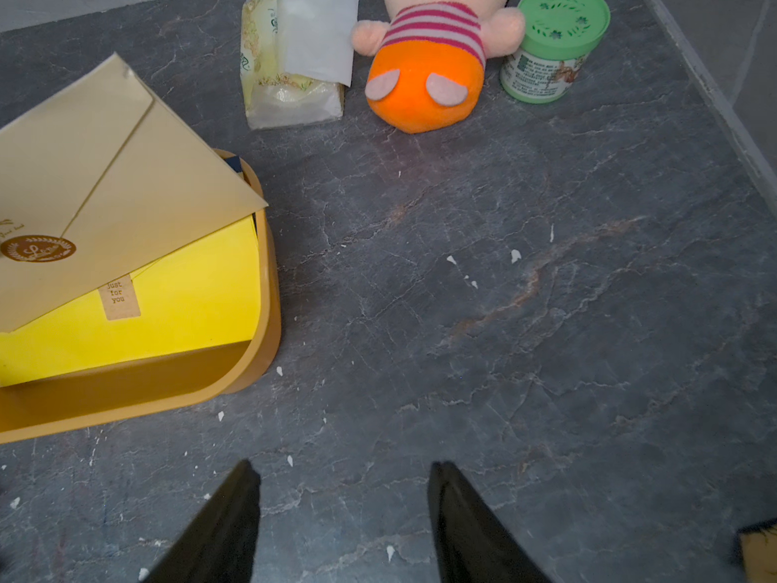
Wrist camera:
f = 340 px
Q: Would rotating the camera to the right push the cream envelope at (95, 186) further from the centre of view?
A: Yes.
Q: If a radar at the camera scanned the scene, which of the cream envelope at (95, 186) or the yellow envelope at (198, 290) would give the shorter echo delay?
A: The cream envelope.
